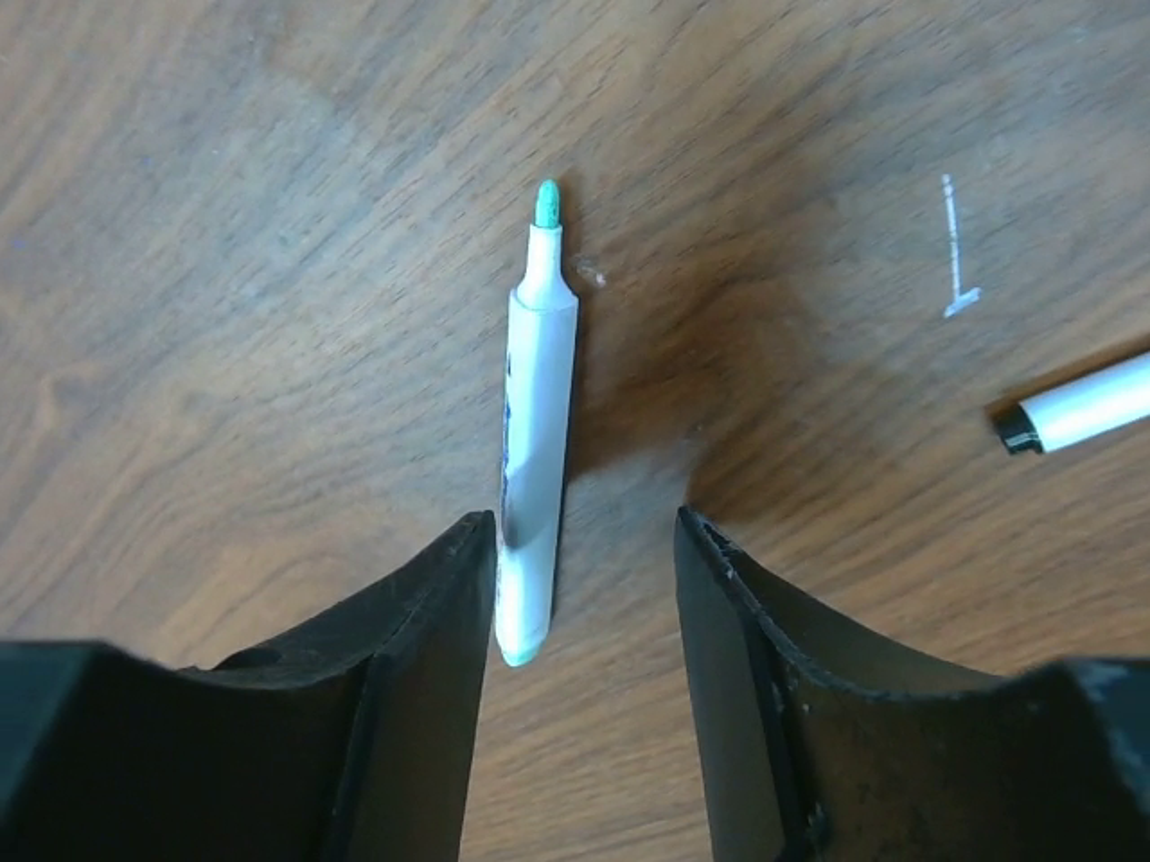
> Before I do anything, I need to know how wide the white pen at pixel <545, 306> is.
0.012 metres
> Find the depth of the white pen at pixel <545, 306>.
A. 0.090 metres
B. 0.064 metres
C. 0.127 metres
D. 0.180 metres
C
